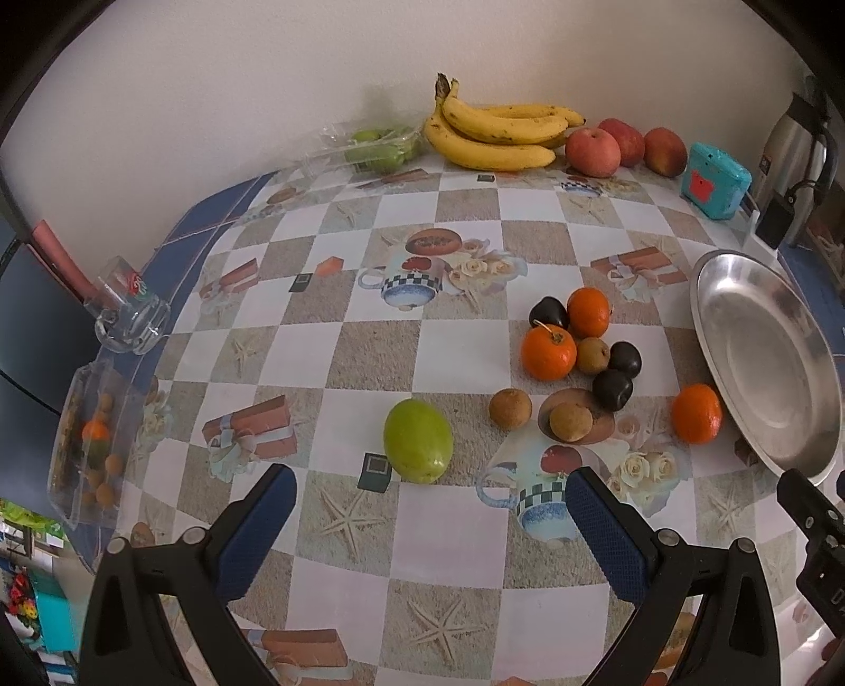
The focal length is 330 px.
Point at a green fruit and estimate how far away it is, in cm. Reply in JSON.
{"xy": [418, 432], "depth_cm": 17.0}
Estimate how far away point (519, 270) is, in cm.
25.6
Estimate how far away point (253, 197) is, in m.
0.434
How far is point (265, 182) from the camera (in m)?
0.456
